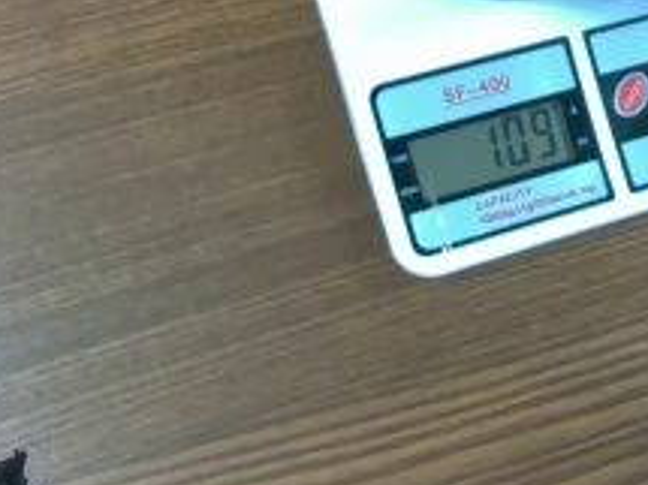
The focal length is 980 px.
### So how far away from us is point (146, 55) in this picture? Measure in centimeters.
33.1 cm

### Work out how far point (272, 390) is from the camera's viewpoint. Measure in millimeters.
316 mm

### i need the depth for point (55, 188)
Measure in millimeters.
325 mm

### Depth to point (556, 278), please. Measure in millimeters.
319 mm

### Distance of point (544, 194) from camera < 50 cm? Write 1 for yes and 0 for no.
1

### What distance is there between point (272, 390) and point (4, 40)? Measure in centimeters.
14.0 cm

